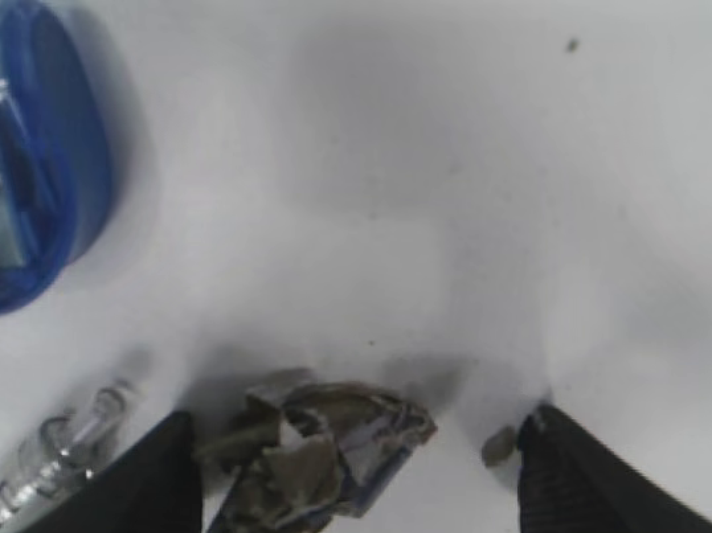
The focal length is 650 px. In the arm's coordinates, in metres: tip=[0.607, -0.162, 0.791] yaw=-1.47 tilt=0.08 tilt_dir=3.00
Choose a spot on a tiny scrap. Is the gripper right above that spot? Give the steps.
Tiny scrap: pixel (496, 446)
Where the gripper would land: (356, 428)
Gap right in the picture ≈ 0.026 m
Gap up in the picture ≈ -0.003 m
Picture right, in the arm's axes = (cos(yaw), sin(yaw)) = (cos(-1.47), sin(-1.47)) = (0.101, -0.995)
Picture up, in the arm's axes = (-sin(yaw), cos(yaw)) = (0.995, 0.101)
Move = gap right × picture right + gap up × picture up = 0.026 × (0.101, -0.995) + (-0.003) × (0.995, 0.101) = (0.000, -0.026) m
Target = tip + move = (0.607, -0.162) + (0.000, -0.026) = (0.607, -0.188) m
Length of the move = √(0.000² + (-0.026)²) = 0.026 m
Lined up (within 0.02 m)? 0.026 ≥ 0.02, so no
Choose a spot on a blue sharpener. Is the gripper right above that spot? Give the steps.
Blue sharpener: pixel (3, 159)
Where the gripper would land: (356, 428)
Gap right in the picture ≈ -0.044 m
Gap up in the picture ≈ 0.057 m
Picture right, in the arm's axes = (cos(yaw), sin(yaw)) = (cos(-1.47), sin(-1.47)) = (0.101, -0.995)
Picture up, in the arm's axes = (-sin(yaw), cos(yaw)) = (0.995, 0.101)
Move = gap right × picture right + gap up × picture up = -0.044 × (0.101, -0.995) + 0.057 × (0.995, 0.101) = (0.052, 0.050) m
Target = tip + move = (0.607, -0.162) + (0.052, 0.050) = (0.659, -0.112) m
Length of the move = √(0.052² + 0.050²) = 0.072 m
Lined up (within 0.02 m)? 0.072 ≥ 0.02, so no
